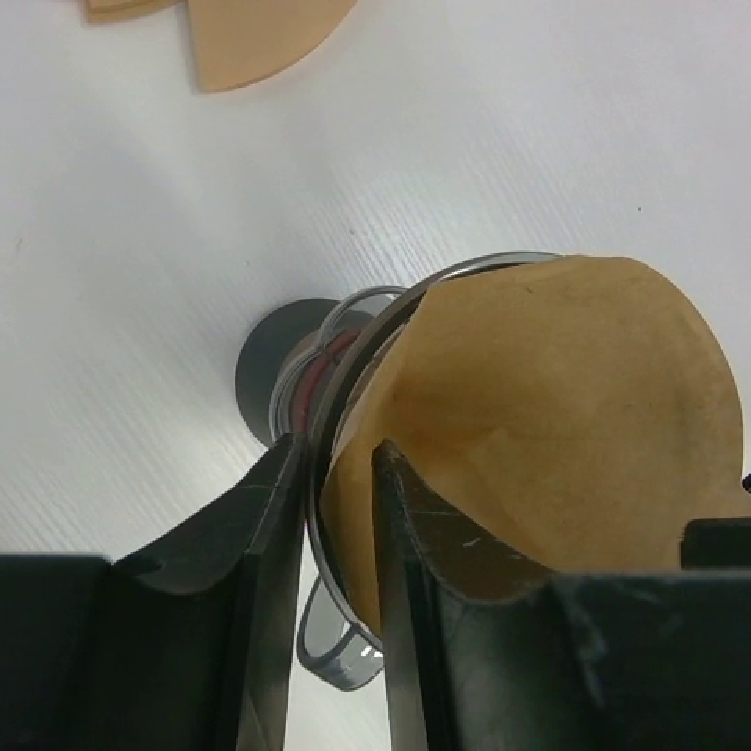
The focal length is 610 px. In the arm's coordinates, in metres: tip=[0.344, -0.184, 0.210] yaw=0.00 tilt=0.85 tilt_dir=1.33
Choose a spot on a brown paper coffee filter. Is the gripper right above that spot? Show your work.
Brown paper coffee filter: at (559, 395)
Where the gripper would land: (335, 455)
Error right in the image ~ 0.066 m
Error up in the image ~ 0.013 m
Image right, in the arm's axes = (cos(yaw), sin(yaw)) = (cos(0.00), sin(0.00)) = (1.000, 0.000)
Image up, in the arm's axes = (-sin(yaw), cos(yaw)) = (0.000, 1.000)
Move = error right * image right + error up * image up = 0.066 * (1.000, 0.000) + 0.013 * (0.000, 1.000) = (0.066, 0.013) m
Target = tip + move = (0.344, -0.184) + (0.066, 0.013) = (0.410, -0.171) m
Distance to move = sqrt(0.066**2 + 0.013**2) = 0.067 m
Lined up (within 0.02 m)? 0.067 >= 0.02, so no
